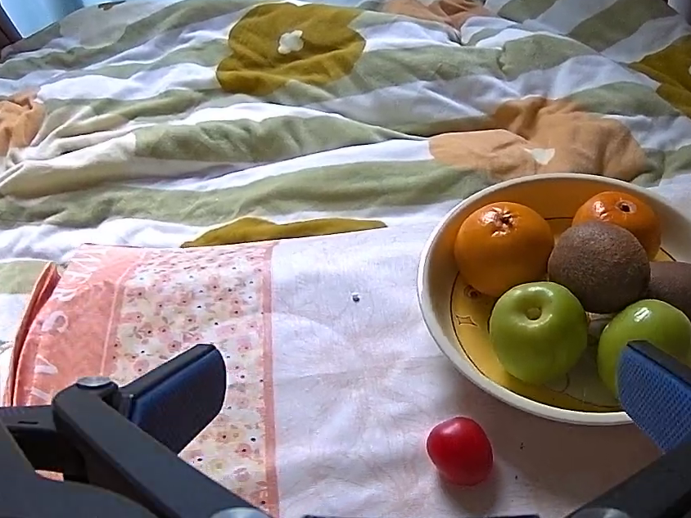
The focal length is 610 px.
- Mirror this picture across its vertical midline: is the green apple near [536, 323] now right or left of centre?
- Left
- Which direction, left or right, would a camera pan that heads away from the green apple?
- Left
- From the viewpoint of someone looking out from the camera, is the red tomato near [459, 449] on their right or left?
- Right
